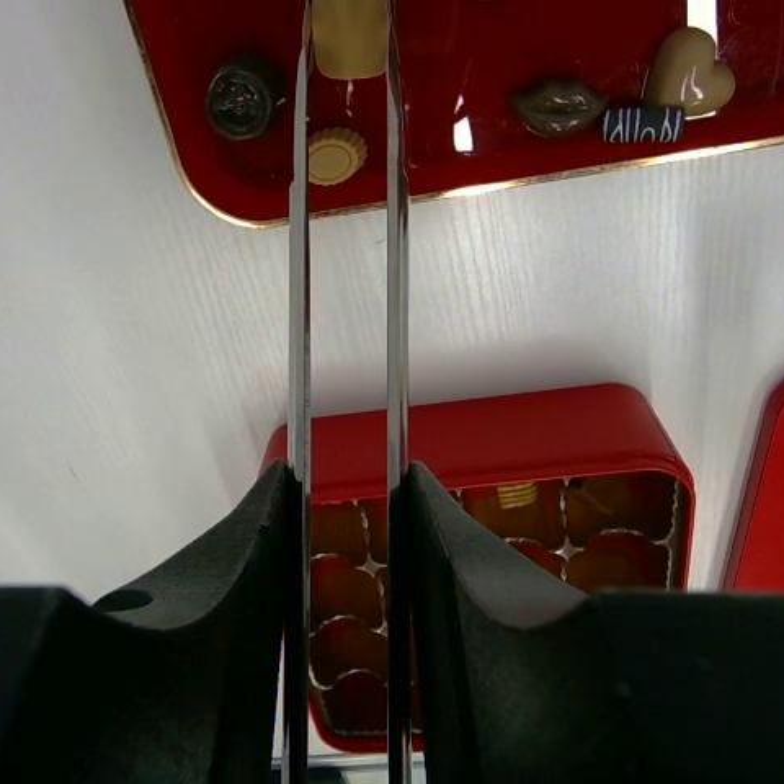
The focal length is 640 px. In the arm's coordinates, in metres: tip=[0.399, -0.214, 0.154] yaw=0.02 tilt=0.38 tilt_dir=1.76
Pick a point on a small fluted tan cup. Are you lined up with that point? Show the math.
Small fluted tan cup: at (337, 155)
Where the gripper would land: (373, 281)
Error right in the image ≈ -0.013 m
Error up in the image ≈ 0.053 m
Image right, in the arm's axes = (cos(yaw), sin(yaw)) = (cos(0.02), sin(0.02)) = (1.000, 0.020)
Image up, in the arm's axes = (-sin(yaw), cos(yaw)) = (-0.020, 1.000)
Move = error right × image right + error up × image up = -0.013 × (1.000, 0.020) + 0.053 × (-0.020, 1.000) = (-0.014, 0.053) m
Target = tip + move = (0.399, -0.214) + (-0.014, 0.053) = (0.385, -0.161) m
Length of the move = √((-0.014)² + 0.053²) = 0.055 m
Lined up (within 0.02 m)? 0.055 ≥ 0.02, so no
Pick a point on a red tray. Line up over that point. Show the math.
Red tray: at (492, 43)
Where the gripper would land: (373, 281)
Error right in the image ≈ 0.040 m
Error up in the image ≈ 0.088 m
Image right, in the arm's axes = (cos(yaw), sin(yaw)) = (cos(0.02), sin(0.02)) = (1.000, 0.020)
Image up, in the arm's axes = (-sin(yaw), cos(yaw)) = (-0.020, 1.000)
Move = error right × image right + error up × image up = 0.040 × (1.000, 0.020) + 0.088 × (-0.020, 1.000) = (0.038, 0.089) m
Target = tip + move = (0.399, -0.214) + (0.038, 0.089) = (0.437, -0.125) m
Length of the move = √(0.038² + 0.089²) = 0.097 m
Lined up before moving (within 0.02 m)? 0.097 ≥ 0.02, so no
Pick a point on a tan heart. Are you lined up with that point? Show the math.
Tan heart: at (688, 71)
Where the gripper would land: (373, 281)
Error right in the image ≈ 0.104 m
Error up in the image ≈ 0.081 m
Image right, in the arm's axes = (cos(yaw), sin(yaw)) = (cos(0.02), sin(0.02)) = (1.000, 0.020)
Image up, in the arm's axes = (-sin(yaw), cos(yaw)) = (-0.020, 1.000)
Move = error right × image right + error up × image up = 0.104 × (1.000, 0.020) + 0.081 × (-0.020, 1.000) = (0.102, 0.083) m
Target = tip + move = (0.399, -0.214) + (0.102, 0.083) = (0.501, -0.131) m
Length of the move = √(0.102² + 0.083²) = 0.132 m
Lined up (within 0.02 m)? 0.132 ≥ 0.02, so no
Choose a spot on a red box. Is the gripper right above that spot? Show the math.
Red box: at (474, 433)
Where the gripper would land: (373, 281)
Error right in the image ≈ 0.044 m
Error up in the image ≈ -0.057 m
Image right, in the arm's axes = (cos(yaw), sin(yaw)) = (cos(0.02), sin(0.02)) = (1.000, 0.020)
Image up, in the arm's axes = (-sin(yaw), cos(yaw)) = (-0.020, 1.000)
Move = error right × image right + error up × image up = 0.044 × (1.000, 0.020) + (-0.057) × (-0.020, 1.000) = (0.045, -0.056) m
Target = tip + move = (0.399, -0.214) + (0.045, -0.056) = (0.444, -0.270) m
Length of the move = √(0.045² + (-0.056)²) = 0.072 m
Lined up (within 0.02 m)? 0.072 ≥ 0.02, so no
